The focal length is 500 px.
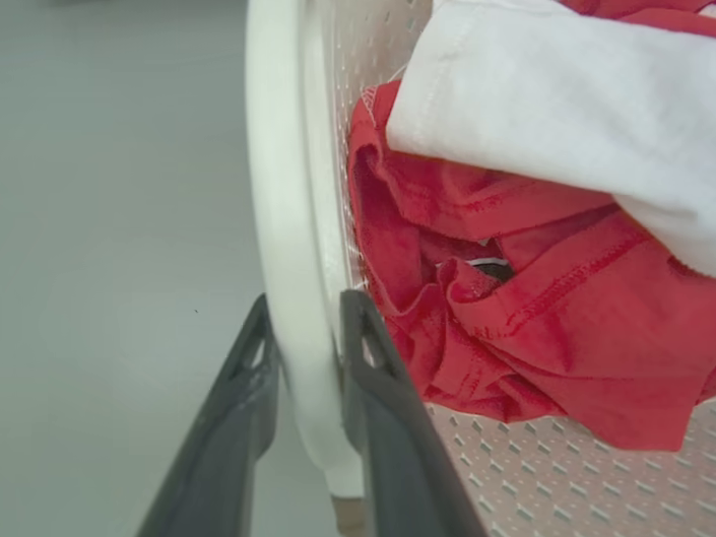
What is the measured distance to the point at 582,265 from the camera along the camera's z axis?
0.582 ft

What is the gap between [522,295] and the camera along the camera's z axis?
7.22 inches

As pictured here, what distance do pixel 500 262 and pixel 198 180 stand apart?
0.17 metres

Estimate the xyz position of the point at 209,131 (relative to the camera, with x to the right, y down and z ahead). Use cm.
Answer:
(-8.1, -7.5, 27.0)

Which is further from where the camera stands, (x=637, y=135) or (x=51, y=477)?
(x=51, y=477)

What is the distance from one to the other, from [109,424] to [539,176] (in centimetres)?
25.3

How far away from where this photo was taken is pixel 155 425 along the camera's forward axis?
27.1 cm

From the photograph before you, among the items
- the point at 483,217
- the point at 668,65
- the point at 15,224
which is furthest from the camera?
the point at 15,224

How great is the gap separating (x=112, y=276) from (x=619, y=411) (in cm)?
24.9

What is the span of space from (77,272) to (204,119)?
0.11 meters

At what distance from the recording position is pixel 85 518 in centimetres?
26.5

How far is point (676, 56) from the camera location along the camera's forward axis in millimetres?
145

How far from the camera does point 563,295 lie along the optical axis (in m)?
0.18

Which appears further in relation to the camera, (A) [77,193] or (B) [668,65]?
(A) [77,193]

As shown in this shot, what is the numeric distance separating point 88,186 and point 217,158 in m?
0.07

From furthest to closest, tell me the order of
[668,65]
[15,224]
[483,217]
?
1. [15,224]
2. [483,217]
3. [668,65]

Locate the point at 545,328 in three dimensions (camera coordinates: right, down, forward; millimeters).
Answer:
(67, 22, 184)

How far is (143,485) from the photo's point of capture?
0.887 feet

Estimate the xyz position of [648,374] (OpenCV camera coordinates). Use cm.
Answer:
(9.8, 3.6, 17.5)

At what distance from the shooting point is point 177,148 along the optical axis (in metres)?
0.27

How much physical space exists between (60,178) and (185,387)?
0.445ft

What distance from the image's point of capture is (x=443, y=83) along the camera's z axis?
162 millimetres

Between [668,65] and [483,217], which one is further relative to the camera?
[483,217]
